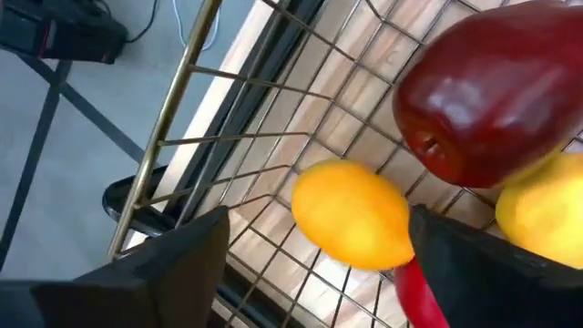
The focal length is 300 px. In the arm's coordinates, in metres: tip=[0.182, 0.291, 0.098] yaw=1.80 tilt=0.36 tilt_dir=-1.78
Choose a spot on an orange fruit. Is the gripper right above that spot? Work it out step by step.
Orange fruit: at (351, 214)
Going straight down, the gripper lands at: (347, 181)
Offset right in the picture ≈ 0.004 m
Offset up in the picture ≈ -0.016 m
Picture right, in the arm's axes = (cos(yaw), sin(yaw)) = (cos(1.80), sin(1.80)) = (-0.227, 0.974)
Picture up, in the arm's axes = (-sin(yaw), cos(yaw)) = (-0.974, -0.227)
Move = offset right × picture right + offset up × picture up = 0.004 × (-0.227, 0.974) + (-0.016) × (-0.974, -0.227) = (0.015, 0.008) m
Goal = tip + move = (0.182, 0.291) + (0.015, 0.008) = (0.197, 0.299) m
Length of the move = √(0.015² + 0.008²) = 0.017 m
Lined up (within 0.02 m)? 0.017 < 0.02, so yes
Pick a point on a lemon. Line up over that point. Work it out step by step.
Lemon: at (547, 214)
Going straight down, the gripper lands at: (347, 181)
Offset right in the picture ≈ 0.095 m
Offset up in the picture ≈ -0.010 m
Picture right, in the arm's axes = (cos(yaw), sin(yaw)) = (cos(1.80), sin(1.80)) = (-0.227, 0.974)
Picture up, in the arm's axes = (-sin(yaw), cos(yaw)) = (-0.974, -0.227)
Move = offset right × picture right + offset up × picture up = 0.095 × (-0.227, 0.974) + (-0.010) × (-0.974, -0.227) = (-0.012, 0.095) m
Goal = tip + move = (0.182, 0.291) + (-0.012, 0.095) = (0.170, 0.386) m
Length of the move = √((-0.012)² + 0.095²) = 0.096 m
Already lined up (within 0.02 m)? 0.096 ≥ 0.02, so no
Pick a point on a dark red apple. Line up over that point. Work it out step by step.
Dark red apple: at (492, 91)
Going straight down, the gripper lands at: (347, 181)
Offset right in the picture ≈ 0.059 m
Offset up in the picture ≈ 0.046 m
Picture right, in the arm's axes = (cos(yaw), sin(yaw)) = (cos(1.80), sin(1.80)) = (-0.227, 0.974)
Picture up, in the arm's axes = (-sin(yaw), cos(yaw)) = (-0.974, -0.227)
Move = offset right × picture right + offset up × picture up = 0.059 × (-0.227, 0.974) + 0.046 × (-0.974, -0.227) = (-0.058, 0.047) m
Goal = tip + move = (0.182, 0.291) + (-0.058, 0.047) = (0.124, 0.338) m
Length of the move = √((-0.058)² + 0.047²) = 0.075 m
Already lined up (within 0.02 m)? 0.075 ≥ 0.02, so no
